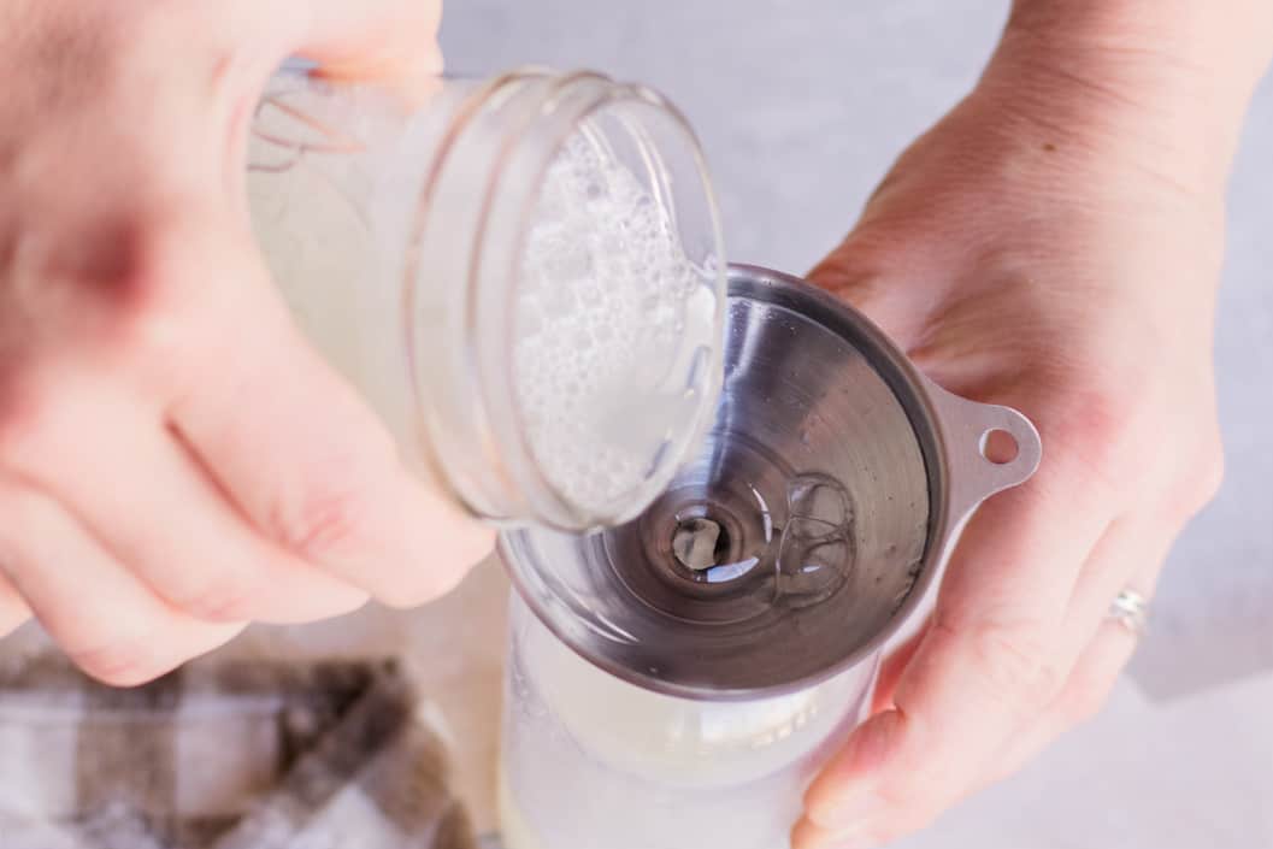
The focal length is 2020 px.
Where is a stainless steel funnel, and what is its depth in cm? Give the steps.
Location: (781, 513)
Endpoints: (590, 660), (937, 388)
Size in the image = √((937 − 590)² + (660 − 388)²) = 441 px
Physical size ≈ 8.0 cm
Depth = focal length × physical size / size in the image = 2020 × 8.0 / 441 = 36.6 cm
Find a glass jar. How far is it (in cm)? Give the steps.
Location: (504, 277)
Endpoints: (277, 78), (689, 447)
Size in the image = √((689 − 277)² + (447 − 78)²) = 553 px
Physical size ≈ 8.6 cm
Depth = focal length × physical size / size in the image = 2020 × 8.6 / 553 = 31.4 cm
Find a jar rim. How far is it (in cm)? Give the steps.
Location: (505, 276)
Endpoints: (540, 519), (557, 72)
Size in the image = √((557 − 540)² + (519 − 72)²) = 447 px
Physical size ≈ 6.6 cm
Depth = focal length × physical size / size in the image = 2020 × 6.6 / 447 = 29.8 cm
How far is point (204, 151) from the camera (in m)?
0.29
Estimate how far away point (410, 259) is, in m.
0.30
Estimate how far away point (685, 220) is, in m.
0.35
